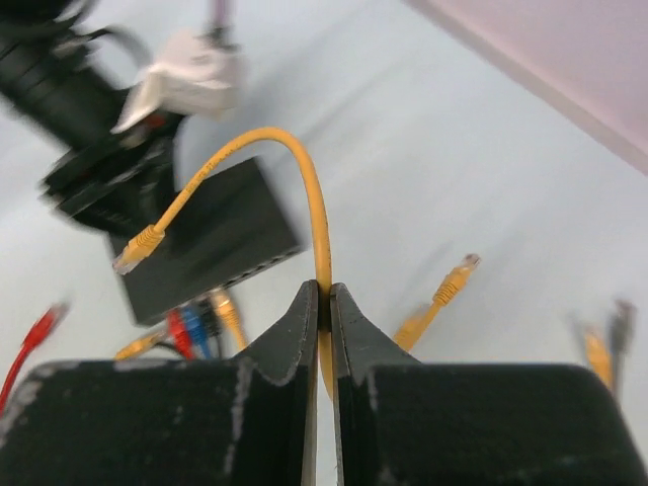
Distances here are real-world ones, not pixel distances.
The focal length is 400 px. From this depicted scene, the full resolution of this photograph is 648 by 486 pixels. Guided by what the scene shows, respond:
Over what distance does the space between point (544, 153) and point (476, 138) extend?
0.216ft

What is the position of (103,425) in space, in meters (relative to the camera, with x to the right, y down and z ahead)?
(-0.018, 0.014, 0.031)

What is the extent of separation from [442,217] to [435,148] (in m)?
0.073

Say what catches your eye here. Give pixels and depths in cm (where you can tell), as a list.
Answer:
- yellow cable (316, 203)
- loose yellow plug (456, 278): 34.8 cm

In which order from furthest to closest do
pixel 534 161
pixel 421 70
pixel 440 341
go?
pixel 421 70 → pixel 534 161 → pixel 440 341

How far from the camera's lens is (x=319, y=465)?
31.7 cm

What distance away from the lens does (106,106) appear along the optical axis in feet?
0.810

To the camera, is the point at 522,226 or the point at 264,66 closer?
the point at 522,226

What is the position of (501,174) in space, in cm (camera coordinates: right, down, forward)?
(16.6, -6.8, 37.8)

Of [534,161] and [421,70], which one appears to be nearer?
[534,161]

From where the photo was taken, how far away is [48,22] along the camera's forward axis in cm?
22.2

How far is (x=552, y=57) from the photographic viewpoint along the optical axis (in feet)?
1.264

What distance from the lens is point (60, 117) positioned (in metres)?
0.238

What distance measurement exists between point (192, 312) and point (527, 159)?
1.125 feet

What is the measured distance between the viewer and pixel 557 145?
15.11 inches

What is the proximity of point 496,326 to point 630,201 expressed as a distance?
0.175 m

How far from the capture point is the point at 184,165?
40.9 centimetres

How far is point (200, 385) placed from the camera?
33 mm
